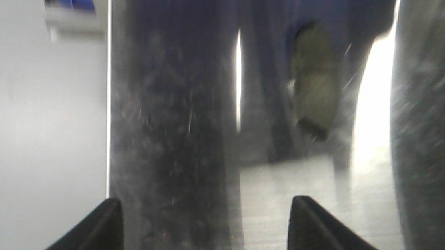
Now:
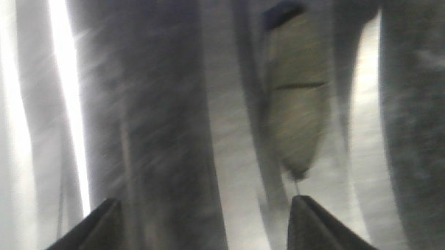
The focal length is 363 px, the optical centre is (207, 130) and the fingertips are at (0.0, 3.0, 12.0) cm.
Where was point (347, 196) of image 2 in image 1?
[358, 159]
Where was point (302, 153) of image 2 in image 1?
[320, 120]
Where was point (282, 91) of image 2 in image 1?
[302, 74]
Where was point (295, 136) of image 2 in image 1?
[314, 105]
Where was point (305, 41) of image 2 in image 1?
[320, 43]
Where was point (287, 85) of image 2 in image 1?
[306, 69]
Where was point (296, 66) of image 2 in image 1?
[312, 58]
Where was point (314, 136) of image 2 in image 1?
[330, 107]
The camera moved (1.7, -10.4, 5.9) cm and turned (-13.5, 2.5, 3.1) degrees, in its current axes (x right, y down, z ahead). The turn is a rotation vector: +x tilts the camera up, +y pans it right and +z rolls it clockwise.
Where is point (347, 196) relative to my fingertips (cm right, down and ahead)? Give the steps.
Match in image 1: (358, 159)
Lens distortion: small
Without the rotation = (358, 159) rotated by (13.5, -2.5, -3.1) degrees = (340, 65)
Parallax in y = 65 − 196 = -131 px
Pixels from centre = 65 − 130 = -65 px
Depth = (focal length × move down − pixels from centre × move ahead) ÷ parallax = (363 × (-10.4) − (-65) × 5.9) ÷ (-131) = (-3775.2 − (-383.5)) ÷ (-131) = -3391.7 ÷ (-131) = 25.9 cm
Right of the camera = (x − centre x) × depth ÷ focal length = (347 − 207) × 25.9 ÷ 363 = 10.0 cm
Down from the camera = (y − centre y) × depth ÷ focal length = (196 − 130) × 25.9 ÷ 363 = 4.7 cm
Offset = (right, down, depth) − fingertips = (10.0, 4.7, 25.9) − (0.0, 3.0, 12.0) = (10.0, 1.7, 13.9) cm
Would closing now pinch that exact spot? no
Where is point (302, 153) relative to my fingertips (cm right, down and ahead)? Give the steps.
Match in image 1: (320, 120)
Lens distortion: small
Without the rotation = (320, 120) rotated by (13.5, -2.5, -3.1) degrees = (304, 27)
Parallax in y = 27 − 153 = -126 px
Pixels from centre = 27 − 130 = -103 px
Depth = (focal length × move down − pixels from centre × move ahead) ÷ parallax = (363 × (-10.4) − (-103) × 5.9) ÷ (-126) = (-3775.2 − (-607.7)) ÷ (-126) = -3167.5 ÷ (-126) = 25.1 cm
Right of the camera = (x − centre x) × depth ÷ focal length = (302 − 207) × 25.1 ÷ 363 = 6.6 cm
Down from the camera = (y − centre y) × depth ÷ focal length = (153 − 130) × 25.1 ÷ 363 = 1.6 cm
Offset = (right, down, depth) − fingertips = (6.6, 1.6, 25.1) − (0.0, 3.0, 12.0) = (6.6, -1.4, 13.1) cm
Would closing now pinch that exact spot? no
